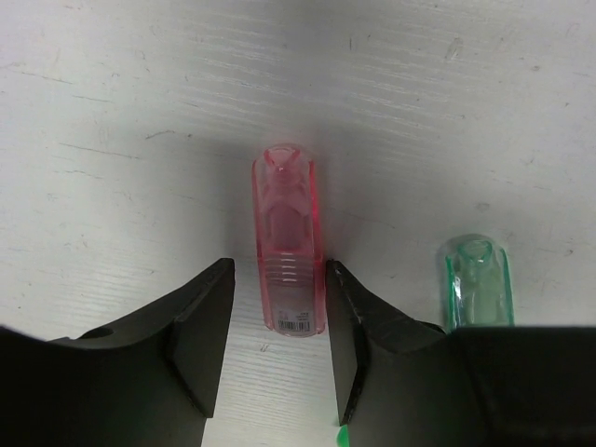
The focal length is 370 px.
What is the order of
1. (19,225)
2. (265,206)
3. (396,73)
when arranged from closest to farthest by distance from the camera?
(396,73)
(265,206)
(19,225)

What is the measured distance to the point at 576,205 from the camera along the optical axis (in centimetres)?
12.3

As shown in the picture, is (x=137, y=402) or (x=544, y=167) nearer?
(x=137, y=402)

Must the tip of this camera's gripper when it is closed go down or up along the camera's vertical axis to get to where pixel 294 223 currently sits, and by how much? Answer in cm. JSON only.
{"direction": "up", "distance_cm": 1.8}

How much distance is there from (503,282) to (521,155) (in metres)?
0.05

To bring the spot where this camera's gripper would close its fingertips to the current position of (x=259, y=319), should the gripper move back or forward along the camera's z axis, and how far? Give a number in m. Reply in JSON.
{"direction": "forward", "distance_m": 0.025}

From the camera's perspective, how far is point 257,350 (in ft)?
0.62

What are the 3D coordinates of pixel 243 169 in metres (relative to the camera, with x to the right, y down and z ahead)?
(-0.017, -0.020, 0.128)

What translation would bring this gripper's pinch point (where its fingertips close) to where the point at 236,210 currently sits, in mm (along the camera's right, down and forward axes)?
(-15, -23, -11)

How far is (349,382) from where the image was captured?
0.09m

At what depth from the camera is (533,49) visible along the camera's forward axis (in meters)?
0.10

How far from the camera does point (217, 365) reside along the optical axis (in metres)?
0.12

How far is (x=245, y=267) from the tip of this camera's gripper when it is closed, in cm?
1.5

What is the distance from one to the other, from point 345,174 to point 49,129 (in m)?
0.10

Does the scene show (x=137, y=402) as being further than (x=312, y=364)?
No

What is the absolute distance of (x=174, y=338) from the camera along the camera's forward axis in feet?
0.26

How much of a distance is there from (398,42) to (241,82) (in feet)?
0.15

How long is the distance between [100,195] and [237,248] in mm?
57

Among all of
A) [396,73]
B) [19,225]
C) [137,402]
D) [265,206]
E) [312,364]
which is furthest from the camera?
[312,364]

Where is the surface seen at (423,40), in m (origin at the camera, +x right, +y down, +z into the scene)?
(0.036, -0.051, 0.099)

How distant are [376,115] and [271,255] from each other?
0.06m

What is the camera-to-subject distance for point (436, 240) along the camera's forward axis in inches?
5.39

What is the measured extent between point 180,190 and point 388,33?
8.6 cm

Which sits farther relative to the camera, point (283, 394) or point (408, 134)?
point (283, 394)

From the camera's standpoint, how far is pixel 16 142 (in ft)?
0.43

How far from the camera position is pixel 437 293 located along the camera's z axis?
0.501 ft

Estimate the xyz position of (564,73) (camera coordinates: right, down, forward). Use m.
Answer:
(0.076, -0.043, 0.100)
